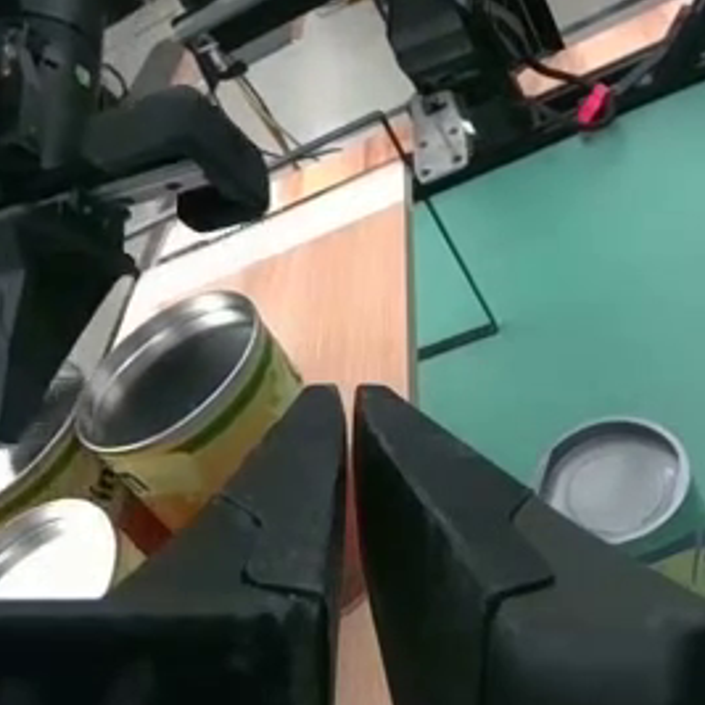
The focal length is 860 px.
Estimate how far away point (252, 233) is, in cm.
54.2
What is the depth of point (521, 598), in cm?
5.7
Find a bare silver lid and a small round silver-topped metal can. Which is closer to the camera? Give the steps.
Bare silver lid: pixel (616, 466), depth ≈ 35.6 cm
Small round silver-topped metal can: pixel (59, 555), depth ≈ 22.2 cm
Compare the depths: 22.2 < 35.6
Answer: small round silver-topped metal can
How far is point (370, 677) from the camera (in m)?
0.269
